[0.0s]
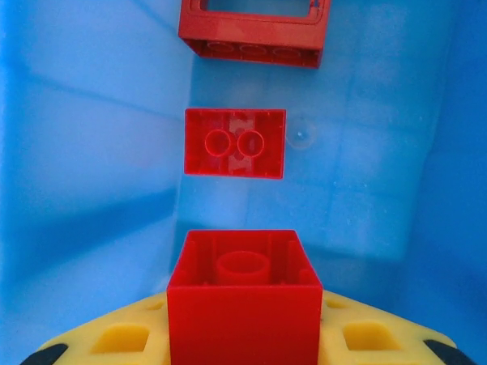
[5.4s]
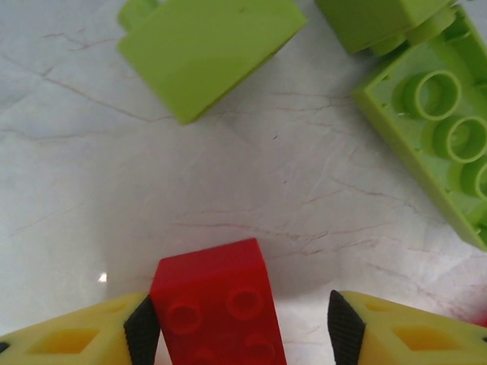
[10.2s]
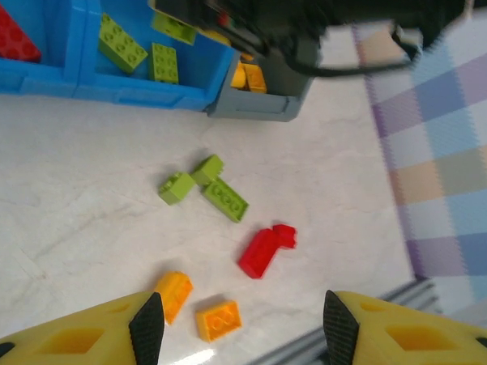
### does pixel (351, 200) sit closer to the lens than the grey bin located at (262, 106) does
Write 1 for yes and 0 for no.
0

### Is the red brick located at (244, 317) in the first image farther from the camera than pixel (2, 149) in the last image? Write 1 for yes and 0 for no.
0

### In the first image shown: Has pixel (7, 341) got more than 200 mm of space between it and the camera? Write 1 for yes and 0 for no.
0

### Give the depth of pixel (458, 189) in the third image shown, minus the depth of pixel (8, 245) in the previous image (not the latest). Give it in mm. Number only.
590

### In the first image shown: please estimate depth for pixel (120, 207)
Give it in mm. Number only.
124

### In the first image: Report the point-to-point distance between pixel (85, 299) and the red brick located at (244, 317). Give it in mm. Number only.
77

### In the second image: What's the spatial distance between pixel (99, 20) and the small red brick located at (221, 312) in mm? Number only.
84

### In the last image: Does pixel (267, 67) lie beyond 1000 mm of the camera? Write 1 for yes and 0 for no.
0

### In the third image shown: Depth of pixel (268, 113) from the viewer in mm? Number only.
456

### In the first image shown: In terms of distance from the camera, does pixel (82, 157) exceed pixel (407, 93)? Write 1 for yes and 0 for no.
0

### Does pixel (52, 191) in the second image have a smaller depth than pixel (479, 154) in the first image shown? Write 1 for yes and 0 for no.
1

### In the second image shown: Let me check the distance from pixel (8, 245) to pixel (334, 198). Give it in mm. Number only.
101

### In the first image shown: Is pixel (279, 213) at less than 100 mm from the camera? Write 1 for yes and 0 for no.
0

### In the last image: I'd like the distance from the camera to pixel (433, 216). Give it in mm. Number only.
723

